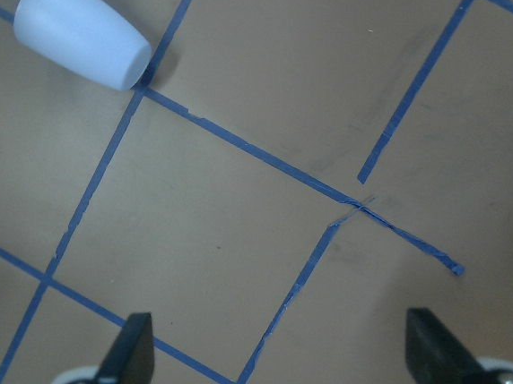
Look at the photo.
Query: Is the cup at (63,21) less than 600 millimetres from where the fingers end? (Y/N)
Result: Y
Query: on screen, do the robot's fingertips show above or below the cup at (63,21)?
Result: below
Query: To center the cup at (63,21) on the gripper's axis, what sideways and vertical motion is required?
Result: 173 millimetres to the left; 166 millimetres up
